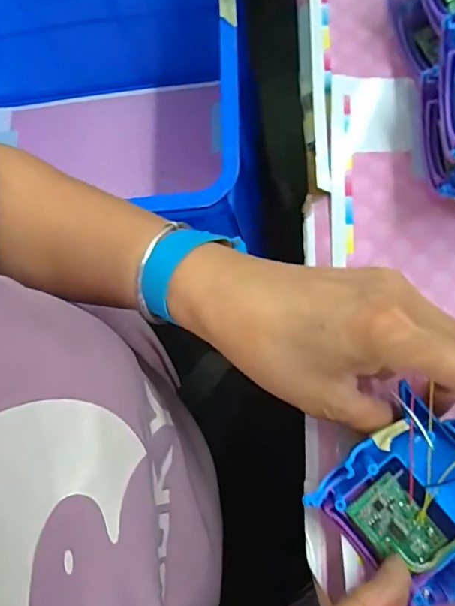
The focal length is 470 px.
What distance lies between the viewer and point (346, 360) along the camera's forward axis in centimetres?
20.9

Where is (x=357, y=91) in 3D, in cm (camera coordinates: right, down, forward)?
(8.9, -14.4, 31.4)

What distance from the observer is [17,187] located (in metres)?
0.30

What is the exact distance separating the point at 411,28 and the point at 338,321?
238 millimetres

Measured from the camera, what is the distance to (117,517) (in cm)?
22.5

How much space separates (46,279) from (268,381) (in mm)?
148

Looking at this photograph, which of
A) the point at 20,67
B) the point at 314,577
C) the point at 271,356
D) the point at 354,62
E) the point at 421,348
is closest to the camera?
the point at 421,348

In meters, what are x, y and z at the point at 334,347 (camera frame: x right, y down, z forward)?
(0.048, 0.020, 0.207)

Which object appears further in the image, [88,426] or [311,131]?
[311,131]

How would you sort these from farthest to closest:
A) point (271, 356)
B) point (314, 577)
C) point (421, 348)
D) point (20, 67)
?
1. point (20, 67)
2. point (314, 577)
3. point (271, 356)
4. point (421, 348)

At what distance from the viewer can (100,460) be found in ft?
0.73

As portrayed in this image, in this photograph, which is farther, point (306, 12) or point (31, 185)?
point (306, 12)

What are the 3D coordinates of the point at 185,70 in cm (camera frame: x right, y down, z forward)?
(-7.3, -41.8, 84.9)

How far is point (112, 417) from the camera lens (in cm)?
23.2

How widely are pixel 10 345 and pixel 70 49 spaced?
31.64 inches

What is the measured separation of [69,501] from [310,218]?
8.63 inches

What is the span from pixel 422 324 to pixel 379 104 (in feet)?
0.60

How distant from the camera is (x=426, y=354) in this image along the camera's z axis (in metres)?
0.20

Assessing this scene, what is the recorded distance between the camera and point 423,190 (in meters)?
0.30

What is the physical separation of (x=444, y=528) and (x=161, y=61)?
2.775 feet

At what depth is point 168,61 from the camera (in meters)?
0.84

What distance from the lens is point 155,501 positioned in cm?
27.1
